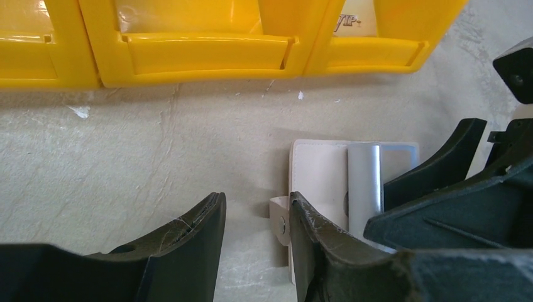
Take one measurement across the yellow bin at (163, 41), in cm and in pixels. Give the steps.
Real span ≈ 11.8 cm
Edges: (91, 43), (313, 43)
Apparent span = 313 - 91 = 222 px
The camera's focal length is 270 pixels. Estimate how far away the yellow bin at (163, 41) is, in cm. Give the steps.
Distance = focal length * real span / apparent span = 270 * 11.8 / 222 = 14.4 cm
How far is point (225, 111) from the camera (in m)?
0.193
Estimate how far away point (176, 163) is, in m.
0.178
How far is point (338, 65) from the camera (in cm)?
19.3
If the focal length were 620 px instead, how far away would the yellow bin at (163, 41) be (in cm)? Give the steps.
Distance = focal length * real span / apparent span = 620 * 11.8 / 222 = 33.0 cm
